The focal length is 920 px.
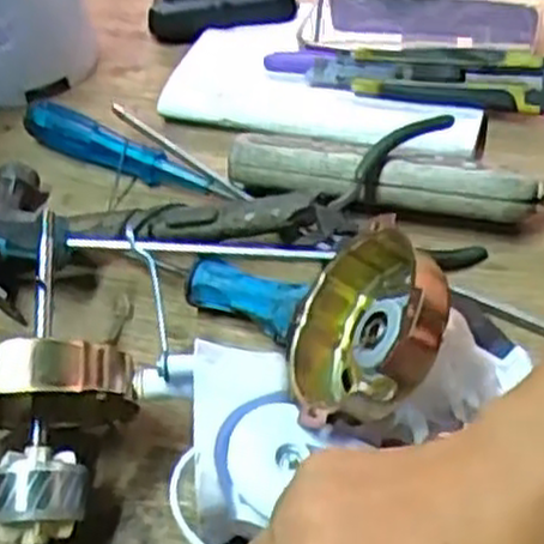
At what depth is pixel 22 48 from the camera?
0.603 m

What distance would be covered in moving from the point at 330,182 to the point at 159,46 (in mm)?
219

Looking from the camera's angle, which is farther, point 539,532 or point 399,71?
point 399,71

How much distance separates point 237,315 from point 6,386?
0.143 m

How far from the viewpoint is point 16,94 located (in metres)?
0.627

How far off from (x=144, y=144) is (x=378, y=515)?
1.140ft

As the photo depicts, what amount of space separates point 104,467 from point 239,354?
0.095 meters

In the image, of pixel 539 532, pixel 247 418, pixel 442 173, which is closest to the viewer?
pixel 539 532

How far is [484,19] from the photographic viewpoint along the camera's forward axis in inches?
25.50

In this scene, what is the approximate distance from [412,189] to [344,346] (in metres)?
0.115

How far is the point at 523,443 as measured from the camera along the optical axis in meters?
0.294

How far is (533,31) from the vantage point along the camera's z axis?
2.134 ft

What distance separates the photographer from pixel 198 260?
19.21 inches

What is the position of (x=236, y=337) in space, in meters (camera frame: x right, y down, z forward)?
(-0.019, 0.035, 0.495)

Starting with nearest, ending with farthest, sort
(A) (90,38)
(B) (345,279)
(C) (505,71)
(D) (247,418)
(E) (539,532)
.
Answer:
(E) (539,532)
(D) (247,418)
(B) (345,279)
(C) (505,71)
(A) (90,38)

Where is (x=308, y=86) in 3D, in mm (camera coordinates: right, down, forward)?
(24, -124, 607)

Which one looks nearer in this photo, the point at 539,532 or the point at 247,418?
the point at 539,532

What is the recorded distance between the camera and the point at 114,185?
1.875ft

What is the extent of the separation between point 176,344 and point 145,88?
0.733 ft

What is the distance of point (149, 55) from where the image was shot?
661 millimetres

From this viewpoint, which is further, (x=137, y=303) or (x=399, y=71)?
(x=399, y=71)

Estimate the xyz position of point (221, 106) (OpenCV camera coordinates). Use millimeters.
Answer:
(-34, -110, 603)

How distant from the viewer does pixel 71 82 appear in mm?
649
